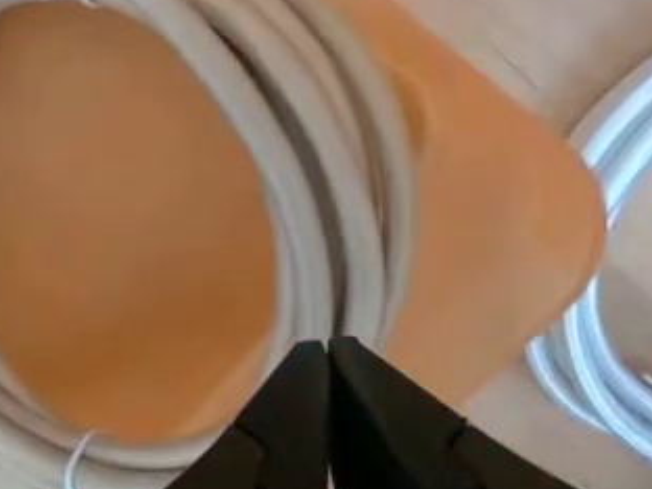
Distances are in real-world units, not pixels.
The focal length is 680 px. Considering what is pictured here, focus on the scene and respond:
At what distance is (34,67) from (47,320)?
0.231 ft

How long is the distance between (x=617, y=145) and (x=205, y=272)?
104 millimetres

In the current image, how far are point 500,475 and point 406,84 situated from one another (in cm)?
11.4

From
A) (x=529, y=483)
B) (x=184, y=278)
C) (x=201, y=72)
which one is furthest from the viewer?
(x=184, y=278)

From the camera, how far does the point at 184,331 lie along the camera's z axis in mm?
186

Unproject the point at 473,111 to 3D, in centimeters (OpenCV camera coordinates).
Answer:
(3.5, -3.2, 16.6)

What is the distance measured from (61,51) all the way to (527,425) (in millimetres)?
172

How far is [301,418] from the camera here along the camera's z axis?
0.244 feet

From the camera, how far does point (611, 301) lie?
198 mm

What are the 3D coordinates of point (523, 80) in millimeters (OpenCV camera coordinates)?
(46, -39, 166)

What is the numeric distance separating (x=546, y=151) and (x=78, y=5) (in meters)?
0.11

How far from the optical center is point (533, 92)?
0.17 metres

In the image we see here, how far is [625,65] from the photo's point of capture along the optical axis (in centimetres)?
16.7

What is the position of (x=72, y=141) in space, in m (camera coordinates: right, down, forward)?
(-0.062, -0.025, 0.159)

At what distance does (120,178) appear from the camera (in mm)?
164

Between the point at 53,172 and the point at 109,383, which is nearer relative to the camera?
the point at 53,172

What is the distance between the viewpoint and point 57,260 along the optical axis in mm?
173

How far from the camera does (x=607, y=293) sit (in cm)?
19.6

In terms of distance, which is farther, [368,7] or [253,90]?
[368,7]

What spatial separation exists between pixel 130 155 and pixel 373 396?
4.11 inches

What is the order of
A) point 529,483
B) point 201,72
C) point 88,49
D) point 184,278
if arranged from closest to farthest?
point 529,483, point 201,72, point 88,49, point 184,278

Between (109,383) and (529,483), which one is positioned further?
(109,383)

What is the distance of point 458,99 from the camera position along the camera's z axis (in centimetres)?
16.5
